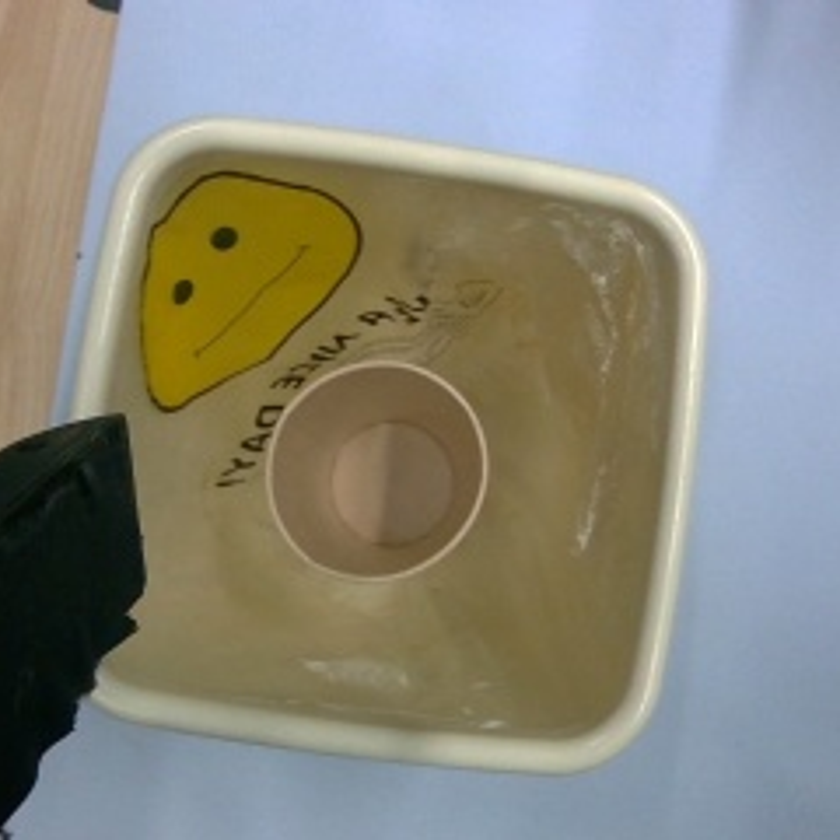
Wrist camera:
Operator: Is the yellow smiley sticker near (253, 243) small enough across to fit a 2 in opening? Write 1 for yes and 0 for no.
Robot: 0
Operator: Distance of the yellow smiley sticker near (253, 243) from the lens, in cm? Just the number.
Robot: 23.2
